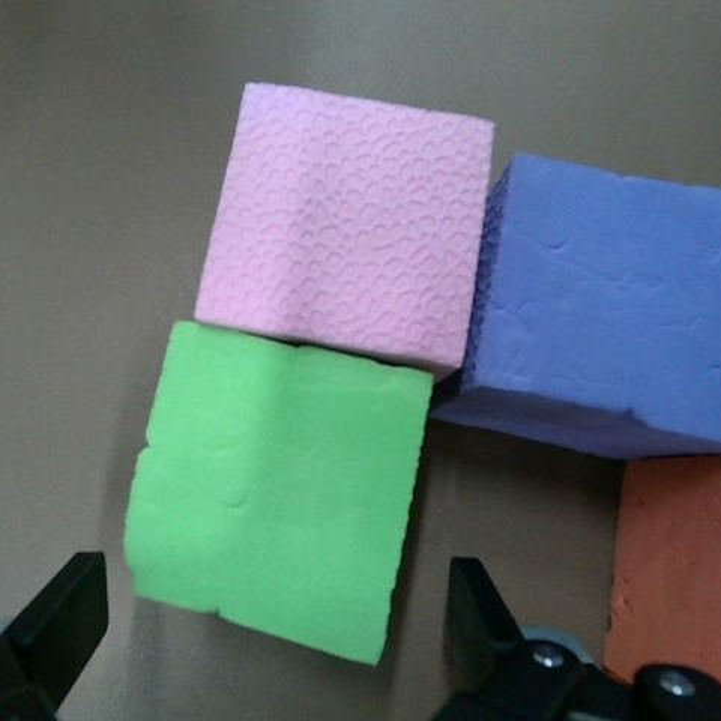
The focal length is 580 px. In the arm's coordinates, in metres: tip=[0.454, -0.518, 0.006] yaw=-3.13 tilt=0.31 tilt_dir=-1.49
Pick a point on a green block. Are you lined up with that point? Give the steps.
Green block: pixel (272, 488)
Where the gripper would land: (279, 587)
Offset right in the picture: about 0.003 m
Offset up in the picture: about 0.027 m
Picture right, in the arm's axes = (cos(yaw), sin(yaw)) = (cos(-3.13), sin(-3.13)) = (-1.000, -0.012)
Picture up, in the arm's axes = (-sin(yaw), cos(yaw)) = (0.012, -1.000)
Move = offset right * picture right + offset up * picture up = 0.003 * (-1.000, -0.012) + 0.027 * (0.012, -1.000) = (-0.003, -0.027) m
Target = tip + move = (0.454, -0.518) + (-0.003, -0.027) = (0.451, -0.545) m
Distance to move = sqrt((-0.003)^2 + (-0.027)^2) = 0.027 m
Lined up (within 0.02 m)? 0.027 >= 0.02, so no
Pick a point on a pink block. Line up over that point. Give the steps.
Pink block: pixel (346, 239)
Where the gripper would land: (279, 587)
Offset right in the picture: about 0.021 m
Offset up in the picture: about 0.081 m
Picture right, in the arm's axes = (cos(yaw), sin(yaw)) = (cos(-3.13), sin(-3.13)) = (-1.000, -0.012)
Picture up, in the arm's axes = (-sin(yaw), cos(yaw)) = (0.012, -1.000)
Move = offset right * picture right + offset up * picture up = 0.021 * (-1.000, -0.012) + 0.081 * (0.012, -1.000) = (-0.020, -0.081) m
Target = tip + move = (0.454, -0.518) + (-0.020, -0.081) = (0.434, -0.599) m
Distance to move = sqrt((-0.020)^2 + (-0.081)^2) = 0.083 m
Lined up before the move (within 0.02 m)? 0.083 >= 0.02, so no
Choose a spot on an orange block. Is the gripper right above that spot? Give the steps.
Orange block: pixel (703, 552)
Where the gripper would land: (279, 587)
Offset right in the picture: about 0.103 m
Offset up in the picture: about 0.010 m
Picture right, in the arm's axes = (cos(yaw), sin(yaw)) = (cos(-3.13), sin(-3.13)) = (-1.000, -0.012)
Picture up, in the arm's axes = (-sin(yaw), cos(yaw)) = (0.012, -1.000)
Move = offset right * picture right + offset up * picture up = 0.103 * (-1.000, -0.012) + 0.010 * (0.012, -1.000) = (-0.103, -0.011) m
Target = tip + move = (0.454, -0.518) + (-0.103, -0.011) = (0.351, -0.529) m
Distance to move = sqrt((-0.103)^2 + (-0.011)^2) = 0.104 m
Lined up (within 0.02 m)? 0.104 >= 0.02, so no
